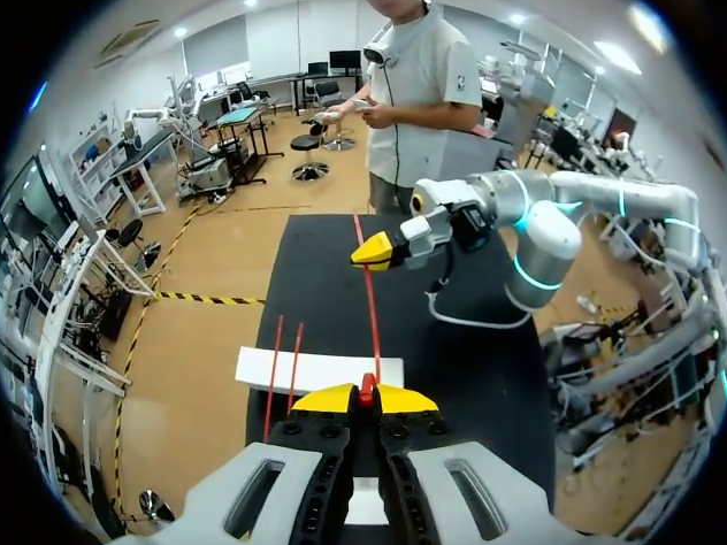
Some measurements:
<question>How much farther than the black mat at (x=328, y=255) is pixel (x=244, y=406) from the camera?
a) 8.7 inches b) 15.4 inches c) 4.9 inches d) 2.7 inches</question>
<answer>b</answer>
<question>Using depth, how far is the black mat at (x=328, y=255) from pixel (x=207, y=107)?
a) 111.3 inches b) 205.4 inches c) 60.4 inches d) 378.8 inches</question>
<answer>b</answer>
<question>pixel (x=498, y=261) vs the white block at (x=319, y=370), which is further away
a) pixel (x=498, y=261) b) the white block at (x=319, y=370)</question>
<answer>a</answer>
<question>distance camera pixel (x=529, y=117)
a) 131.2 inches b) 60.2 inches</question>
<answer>b</answer>
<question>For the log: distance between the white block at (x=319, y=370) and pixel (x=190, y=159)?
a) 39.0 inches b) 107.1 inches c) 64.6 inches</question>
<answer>b</answer>
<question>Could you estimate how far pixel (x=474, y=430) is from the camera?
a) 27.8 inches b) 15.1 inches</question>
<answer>b</answer>
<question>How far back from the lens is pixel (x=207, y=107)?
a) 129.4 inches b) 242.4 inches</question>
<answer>a</answer>
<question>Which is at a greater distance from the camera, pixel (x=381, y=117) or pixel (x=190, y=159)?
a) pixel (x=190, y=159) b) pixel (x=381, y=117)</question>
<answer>a</answer>
